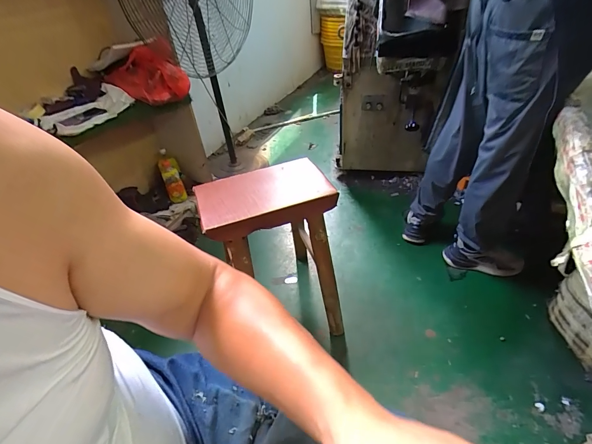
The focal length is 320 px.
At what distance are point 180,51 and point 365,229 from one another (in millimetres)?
1172

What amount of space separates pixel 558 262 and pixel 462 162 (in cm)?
71.6

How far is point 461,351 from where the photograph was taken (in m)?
1.010

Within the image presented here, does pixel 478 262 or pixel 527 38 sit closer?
pixel 527 38

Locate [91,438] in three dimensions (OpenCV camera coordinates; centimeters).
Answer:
(-14.2, 15.0, 22.0)

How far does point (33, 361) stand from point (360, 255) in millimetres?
1248

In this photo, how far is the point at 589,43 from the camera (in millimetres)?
698

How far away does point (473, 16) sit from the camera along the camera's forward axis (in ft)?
2.929

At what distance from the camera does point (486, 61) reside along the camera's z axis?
0.892 metres

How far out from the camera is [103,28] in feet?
4.113

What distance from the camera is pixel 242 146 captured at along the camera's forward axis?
2.341 m

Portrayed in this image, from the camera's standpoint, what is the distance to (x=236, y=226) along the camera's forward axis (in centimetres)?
82.5

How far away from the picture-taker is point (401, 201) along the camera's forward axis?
1.650m

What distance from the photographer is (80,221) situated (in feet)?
0.683

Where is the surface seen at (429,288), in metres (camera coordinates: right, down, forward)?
(0.509, 0.251, 1.206)

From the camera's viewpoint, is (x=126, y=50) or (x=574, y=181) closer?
(x=574, y=181)

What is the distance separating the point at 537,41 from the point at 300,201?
2.214 ft

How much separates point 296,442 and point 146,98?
4.324 feet

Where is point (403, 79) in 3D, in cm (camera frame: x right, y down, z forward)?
(48.4, -64.2, 143.4)

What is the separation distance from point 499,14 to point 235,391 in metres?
1.029

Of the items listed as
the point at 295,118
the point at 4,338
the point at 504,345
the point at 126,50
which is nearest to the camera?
the point at 4,338

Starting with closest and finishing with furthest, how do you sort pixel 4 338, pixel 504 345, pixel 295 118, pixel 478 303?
1. pixel 4 338
2. pixel 504 345
3. pixel 478 303
4. pixel 295 118

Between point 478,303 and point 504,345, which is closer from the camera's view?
point 504,345
